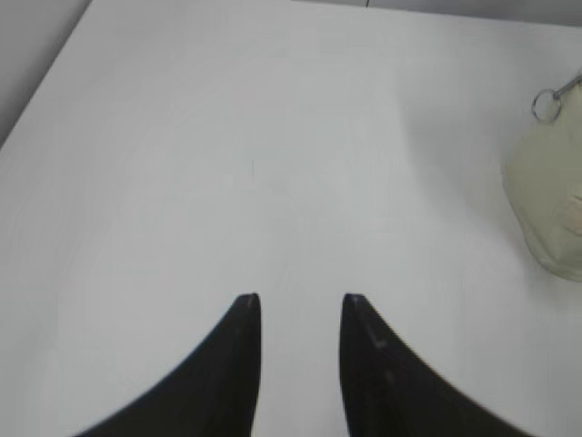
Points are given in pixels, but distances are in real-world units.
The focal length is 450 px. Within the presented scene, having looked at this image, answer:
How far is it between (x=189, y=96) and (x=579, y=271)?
41.8 cm

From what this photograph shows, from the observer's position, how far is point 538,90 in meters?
0.55

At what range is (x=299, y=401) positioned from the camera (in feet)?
1.06

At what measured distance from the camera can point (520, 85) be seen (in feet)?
1.83

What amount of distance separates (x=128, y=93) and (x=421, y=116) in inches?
12.91

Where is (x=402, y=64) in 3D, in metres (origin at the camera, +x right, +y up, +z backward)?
(0.140, 0.175, -0.564)

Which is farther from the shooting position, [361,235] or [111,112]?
[111,112]

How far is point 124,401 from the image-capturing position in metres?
0.31

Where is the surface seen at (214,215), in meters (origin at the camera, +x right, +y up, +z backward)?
(-0.070, -0.011, -0.409)

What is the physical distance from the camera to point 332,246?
1.313 ft

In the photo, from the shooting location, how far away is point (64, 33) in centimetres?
58.9

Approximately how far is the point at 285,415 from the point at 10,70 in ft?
1.49

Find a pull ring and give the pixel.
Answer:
(546, 104)

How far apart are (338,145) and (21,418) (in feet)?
1.16

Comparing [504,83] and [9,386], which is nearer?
[9,386]

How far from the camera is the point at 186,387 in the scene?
2.94 inches

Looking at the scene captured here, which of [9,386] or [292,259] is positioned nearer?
[9,386]

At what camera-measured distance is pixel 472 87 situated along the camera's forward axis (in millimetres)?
547
